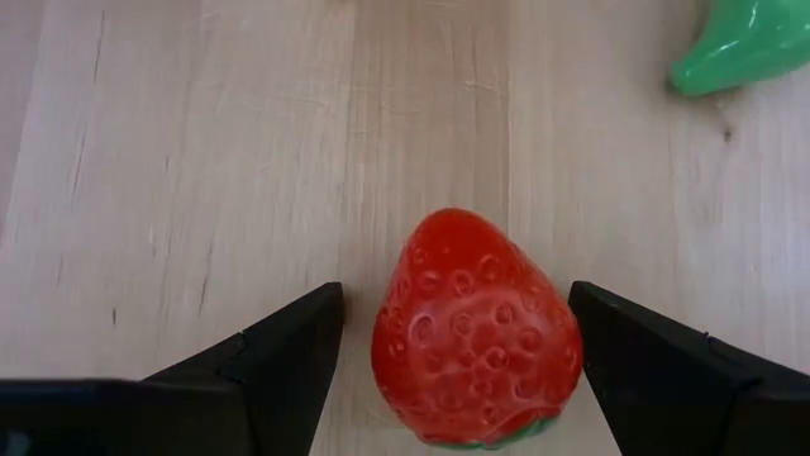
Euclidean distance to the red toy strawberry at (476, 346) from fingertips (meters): 0.040
